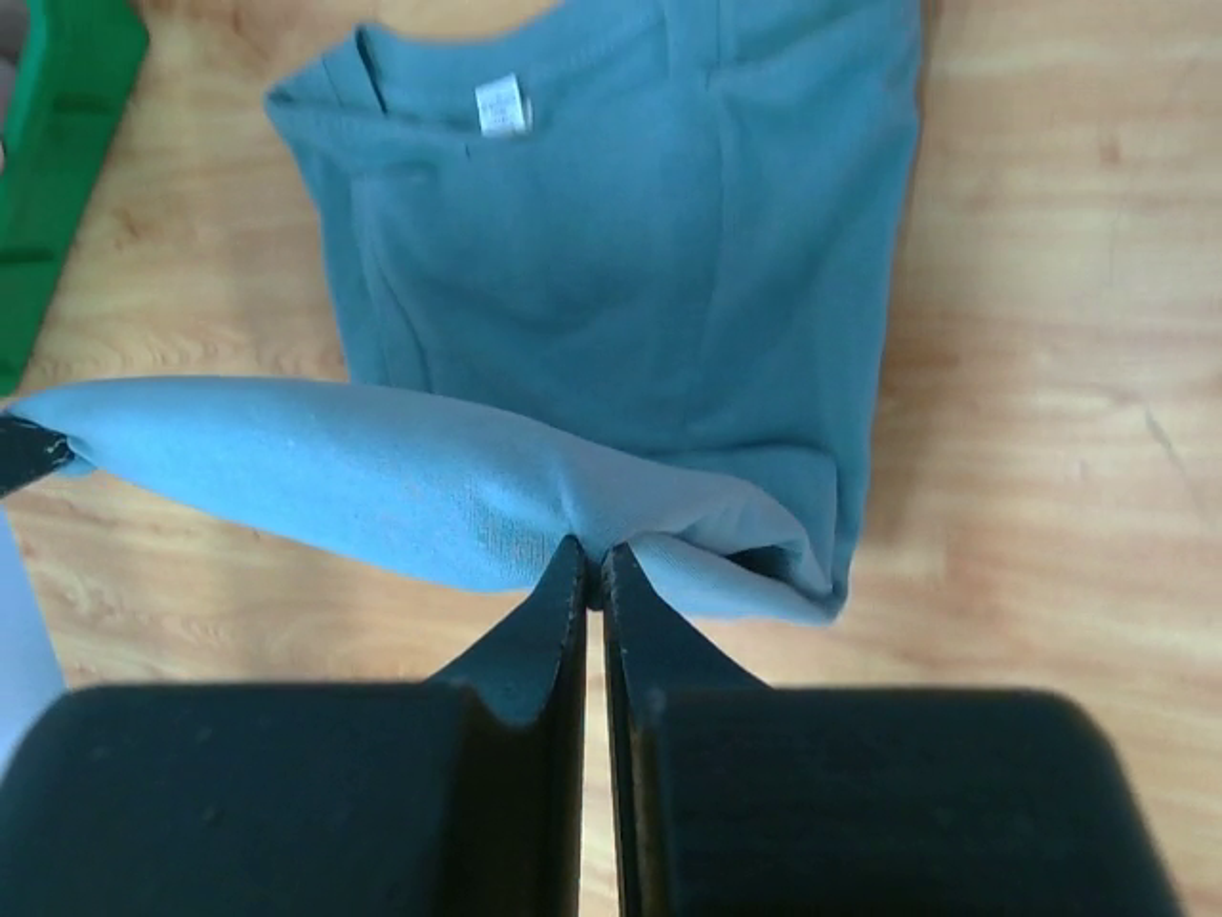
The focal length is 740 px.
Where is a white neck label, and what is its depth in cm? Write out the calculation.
Pixel: (501, 104)
Edge pixels: (499, 79), (508, 133)
Apparent size = sqrt((508 - 499)**2 + (133 - 79)**2) = 55 px
Real size ~ 2.2 cm
Depth = focal length * real size / apparent size = 740 * 2.2 / 55 = 29.6 cm
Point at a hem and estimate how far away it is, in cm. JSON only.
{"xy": [419, 488], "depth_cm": 18.4}
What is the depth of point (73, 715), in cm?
3.4
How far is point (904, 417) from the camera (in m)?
0.28
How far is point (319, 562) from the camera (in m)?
0.47
